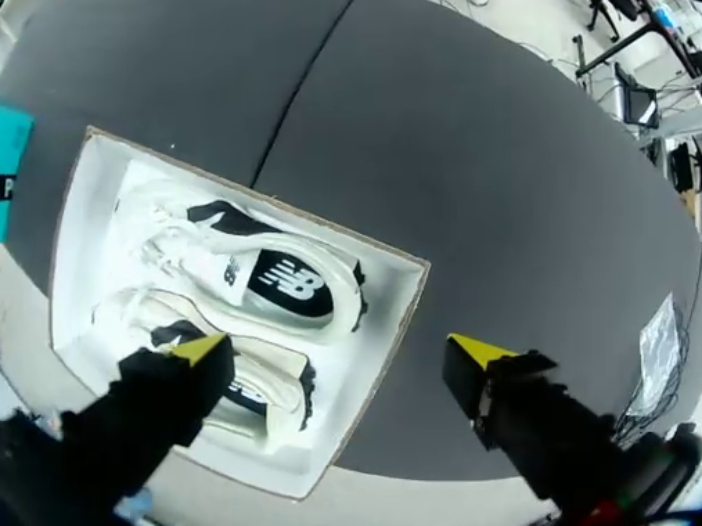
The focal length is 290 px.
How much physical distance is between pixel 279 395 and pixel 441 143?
0.32 metres

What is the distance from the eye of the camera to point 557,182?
12.95 inches

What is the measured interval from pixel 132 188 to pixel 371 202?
10.82 inches

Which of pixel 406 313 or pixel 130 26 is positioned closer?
pixel 406 313

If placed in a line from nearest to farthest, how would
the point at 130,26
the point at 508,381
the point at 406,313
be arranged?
the point at 508,381 → the point at 406,313 → the point at 130,26

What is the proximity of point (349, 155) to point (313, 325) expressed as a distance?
0.19 metres

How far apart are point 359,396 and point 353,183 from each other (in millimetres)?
220

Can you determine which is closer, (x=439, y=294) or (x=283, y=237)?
(x=283, y=237)

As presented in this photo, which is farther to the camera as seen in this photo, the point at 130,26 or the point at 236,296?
the point at 130,26

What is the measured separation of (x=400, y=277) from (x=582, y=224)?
0.32m

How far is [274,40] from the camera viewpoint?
289 mm

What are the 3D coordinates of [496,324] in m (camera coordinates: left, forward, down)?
(-0.188, 0.341, 0.083)

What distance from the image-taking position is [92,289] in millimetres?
295

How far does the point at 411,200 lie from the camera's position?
31.9 cm

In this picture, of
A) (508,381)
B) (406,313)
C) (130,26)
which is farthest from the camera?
(130,26)

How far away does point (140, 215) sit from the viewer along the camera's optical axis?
24.1 centimetres

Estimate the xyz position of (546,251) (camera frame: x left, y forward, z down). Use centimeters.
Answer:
(-26.8, 33.6, -1.0)

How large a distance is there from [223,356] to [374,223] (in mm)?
249

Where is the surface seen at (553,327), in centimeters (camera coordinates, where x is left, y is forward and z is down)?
(-29.8, 34.8, 10.1)

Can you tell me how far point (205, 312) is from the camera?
12.31 inches

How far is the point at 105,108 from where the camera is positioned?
11.00 inches

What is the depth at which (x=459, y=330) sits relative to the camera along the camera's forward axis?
13.30 inches

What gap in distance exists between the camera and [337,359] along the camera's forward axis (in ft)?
1.07
